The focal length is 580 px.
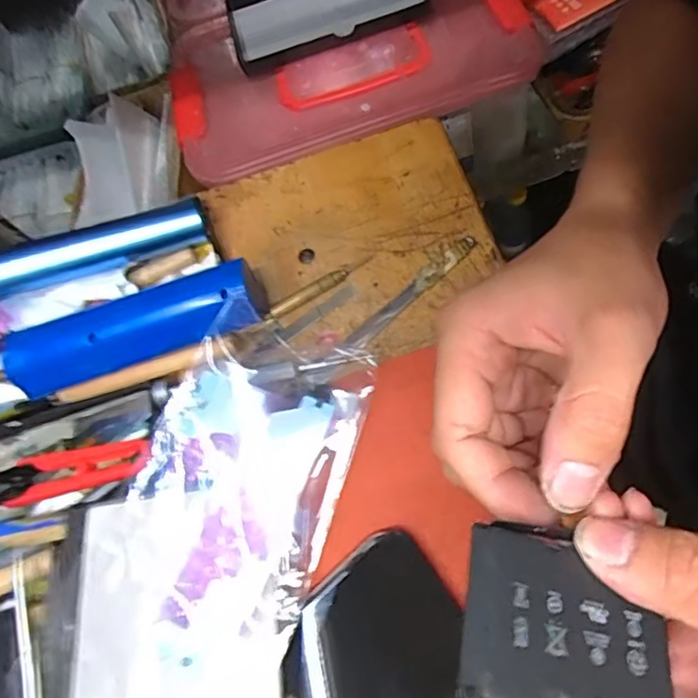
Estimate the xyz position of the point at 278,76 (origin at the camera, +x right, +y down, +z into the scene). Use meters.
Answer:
(-0.060, -0.237, 0.483)

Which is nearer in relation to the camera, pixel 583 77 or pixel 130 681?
pixel 130 681

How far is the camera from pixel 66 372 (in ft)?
1.109

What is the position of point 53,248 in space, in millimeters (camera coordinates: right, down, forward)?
(-172, -63, 365)

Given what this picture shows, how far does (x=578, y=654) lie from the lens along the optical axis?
172 millimetres

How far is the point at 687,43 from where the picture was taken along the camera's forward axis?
300 mm

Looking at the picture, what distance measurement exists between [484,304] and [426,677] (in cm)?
16.3

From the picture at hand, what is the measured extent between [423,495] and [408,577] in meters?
0.037

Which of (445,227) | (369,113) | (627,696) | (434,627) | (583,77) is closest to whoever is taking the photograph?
(627,696)

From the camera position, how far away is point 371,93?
18.13 inches

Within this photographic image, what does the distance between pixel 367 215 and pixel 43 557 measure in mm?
251

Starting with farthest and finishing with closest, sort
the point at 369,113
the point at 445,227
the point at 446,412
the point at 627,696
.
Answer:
the point at 369,113
the point at 445,227
the point at 446,412
the point at 627,696

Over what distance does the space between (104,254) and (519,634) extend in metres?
0.312

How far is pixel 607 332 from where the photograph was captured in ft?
0.606

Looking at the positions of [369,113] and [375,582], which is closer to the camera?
[375,582]

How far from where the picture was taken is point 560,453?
0.625ft

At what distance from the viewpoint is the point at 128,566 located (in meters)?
0.289

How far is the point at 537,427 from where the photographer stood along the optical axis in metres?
0.254

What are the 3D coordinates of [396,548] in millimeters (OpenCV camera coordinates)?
(25, 91, 296)

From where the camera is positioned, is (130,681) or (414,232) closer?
(130,681)

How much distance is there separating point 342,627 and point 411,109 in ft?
1.154

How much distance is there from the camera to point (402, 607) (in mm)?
284

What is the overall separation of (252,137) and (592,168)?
301mm
